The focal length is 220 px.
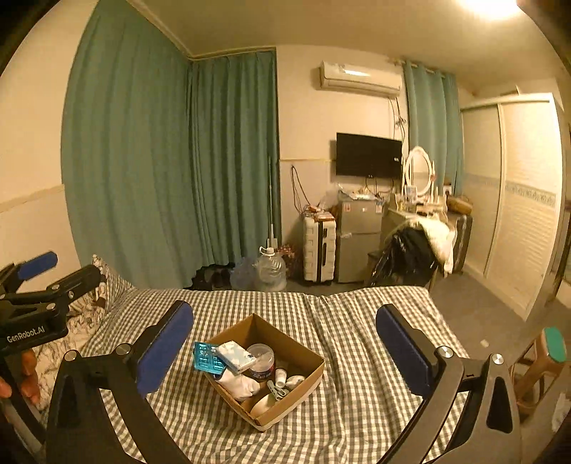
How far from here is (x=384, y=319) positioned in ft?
0.322

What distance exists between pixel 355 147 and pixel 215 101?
5.015ft

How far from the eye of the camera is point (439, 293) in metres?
1.721

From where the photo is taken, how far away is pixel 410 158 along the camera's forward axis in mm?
1955

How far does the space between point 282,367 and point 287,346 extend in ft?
0.230

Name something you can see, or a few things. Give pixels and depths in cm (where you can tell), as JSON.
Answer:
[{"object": "blister pack", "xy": [207, 361], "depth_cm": 36.7}, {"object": "wooden stool", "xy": [542, 361]}]

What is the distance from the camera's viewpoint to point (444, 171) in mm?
1973

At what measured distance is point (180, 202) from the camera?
1874 millimetres

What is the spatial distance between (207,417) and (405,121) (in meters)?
2.767

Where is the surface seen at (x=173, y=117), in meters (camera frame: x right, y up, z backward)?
(-1.014, 1.112, -1.604)

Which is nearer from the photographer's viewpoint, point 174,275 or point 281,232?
point 174,275

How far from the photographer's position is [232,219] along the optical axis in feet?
7.544

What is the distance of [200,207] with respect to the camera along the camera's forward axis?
222.0 centimetres

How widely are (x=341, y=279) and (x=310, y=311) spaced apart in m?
1.435

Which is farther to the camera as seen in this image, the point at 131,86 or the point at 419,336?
the point at 131,86

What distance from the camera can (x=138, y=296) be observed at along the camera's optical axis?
73.3 centimetres

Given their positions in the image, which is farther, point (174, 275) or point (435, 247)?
point (174, 275)

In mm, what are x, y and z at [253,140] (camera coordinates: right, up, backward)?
(-321, 1017, -2076)
